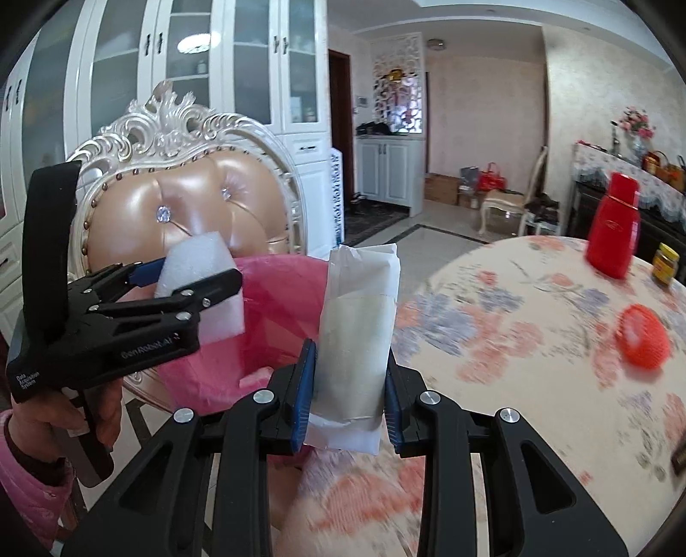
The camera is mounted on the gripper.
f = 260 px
Estimate the distance that separates the point at (382,229) and the point at (561,344).
(a) 2.6 m
(b) 1.5 m
a
Estimate the distance that separates the point at (481,123) and the point at (550,199).
(a) 1.0 m
(b) 2.0 m
b
Estimate the distance that separates the point at (255,135) and the point at (418,138).
(a) 1.3 m
(b) 2.8 m
b
From the camera, how far is the point at (481,123)?
(a) 3.0 m
(b) 2.1 m
a
which one is more distant the point at (247,145) or the point at (418,138)
(a) the point at (418,138)
(b) the point at (247,145)
a
The point at (255,135) is how far from the camera?
(a) 0.8 m
(b) 0.5 m
(c) 2.6 m
(d) 1.5 m
b
distance camera the point at (382,229)
(a) 7.5 m
(b) 12.3 m
(c) 4.5 m
(d) 2.8 m
d
If I'm looking through this camera, how far away is the point at (550,199)?
(a) 1.7 m
(b) 1.2 m
a
